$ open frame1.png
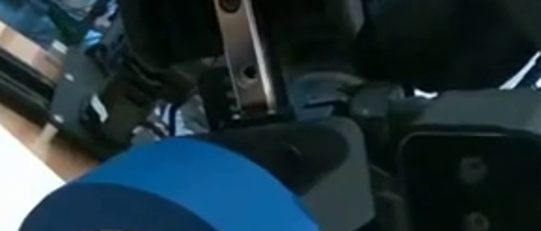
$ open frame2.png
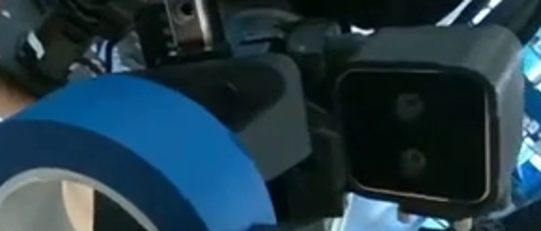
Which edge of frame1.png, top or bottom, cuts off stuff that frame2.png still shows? bottom
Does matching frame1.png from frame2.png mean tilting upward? yes
